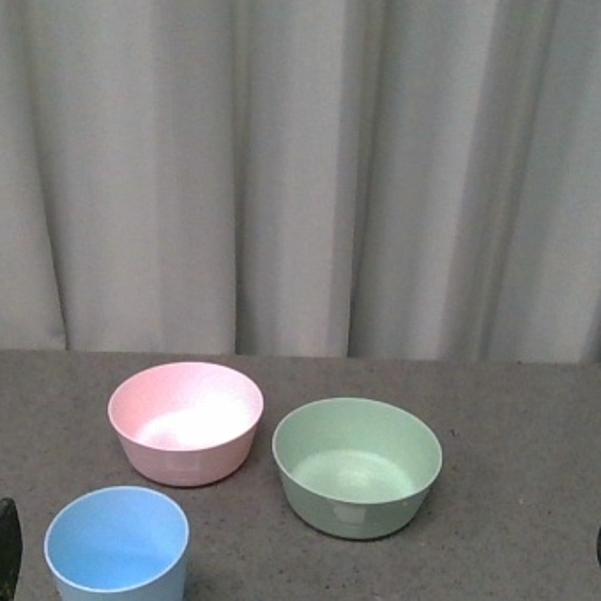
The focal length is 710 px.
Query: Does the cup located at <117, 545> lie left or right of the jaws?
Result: Left
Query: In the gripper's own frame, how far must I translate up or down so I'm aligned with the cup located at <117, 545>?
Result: 234mm down
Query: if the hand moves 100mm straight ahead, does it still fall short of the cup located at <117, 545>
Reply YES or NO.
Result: YES
